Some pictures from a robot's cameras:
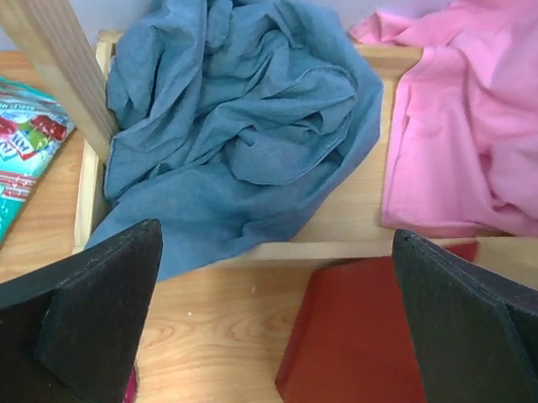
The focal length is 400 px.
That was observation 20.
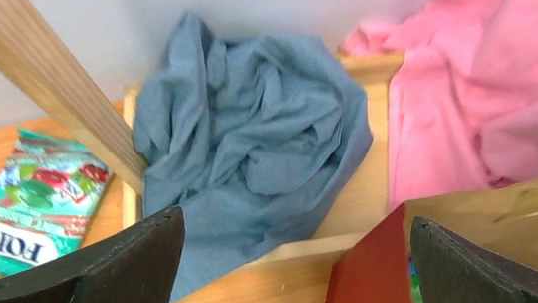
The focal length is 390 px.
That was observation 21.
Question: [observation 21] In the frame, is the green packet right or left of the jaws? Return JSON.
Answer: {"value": "left"}

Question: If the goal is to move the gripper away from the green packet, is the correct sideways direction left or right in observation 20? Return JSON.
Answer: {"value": "right"}

